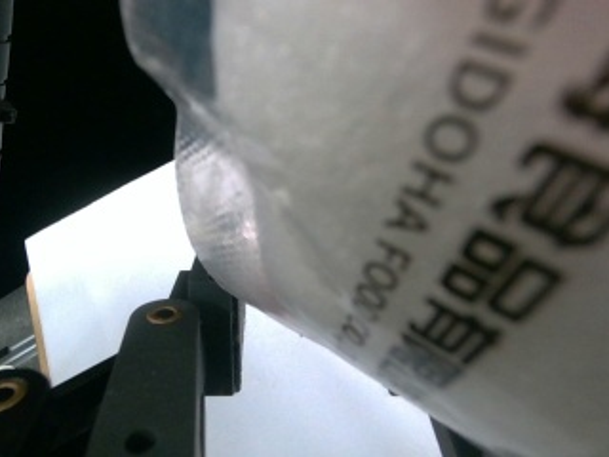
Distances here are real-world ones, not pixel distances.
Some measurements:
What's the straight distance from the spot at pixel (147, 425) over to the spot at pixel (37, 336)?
~11.7 in
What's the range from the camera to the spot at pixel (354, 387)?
~8.4 in
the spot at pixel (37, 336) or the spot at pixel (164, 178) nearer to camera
The spot at pixel (37, 336)
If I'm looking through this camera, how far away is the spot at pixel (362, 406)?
~8.2 in
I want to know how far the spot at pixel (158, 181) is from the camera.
~14.9 in
